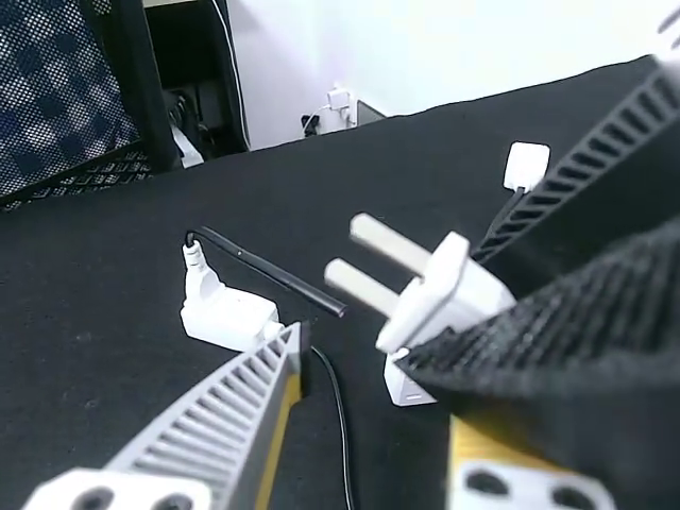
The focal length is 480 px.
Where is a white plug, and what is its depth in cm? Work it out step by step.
Location: (223, 316)
Endpoints: (192, 337), (232, 288)
Apparent size = sqrt((232 - 192)**2 + (337 - 288)**2) = 63 px
True size ~ 3.5 cm
Depth = focal length * true size / apparent size = 480 * 3.5 / 63 = 26.7 cm
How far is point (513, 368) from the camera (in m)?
0.066
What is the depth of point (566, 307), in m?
0.066
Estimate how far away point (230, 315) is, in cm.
26.4
